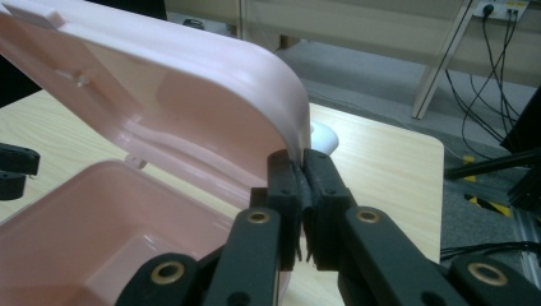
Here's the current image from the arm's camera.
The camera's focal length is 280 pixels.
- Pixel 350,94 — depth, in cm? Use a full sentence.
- The camera is separated from pixel 350,94 by 172.1 cm.
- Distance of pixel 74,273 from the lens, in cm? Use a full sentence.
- Pixel 74,273 is at a depth of 29.0 cm.
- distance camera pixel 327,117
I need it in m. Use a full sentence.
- Pixel 327,117 appears at a camera distance of 0.540 m.
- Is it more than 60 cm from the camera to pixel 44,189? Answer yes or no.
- No.
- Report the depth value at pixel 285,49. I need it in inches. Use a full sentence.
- The range from the camera to pixel 285,49 is 86.4 in.
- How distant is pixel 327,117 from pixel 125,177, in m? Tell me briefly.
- Straight-line distance, pixel 125,177 to pixel 327,117: 0.376 m.
